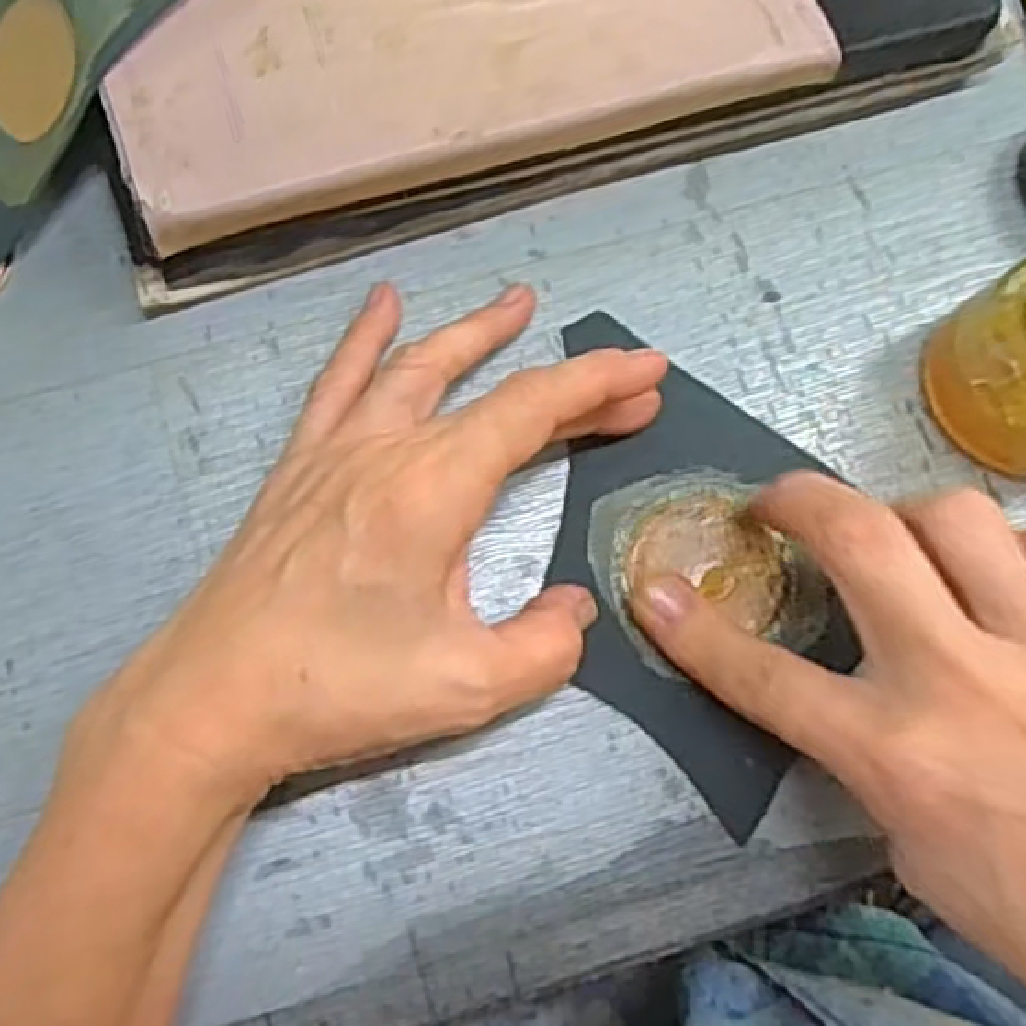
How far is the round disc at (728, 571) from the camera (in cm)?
32.2
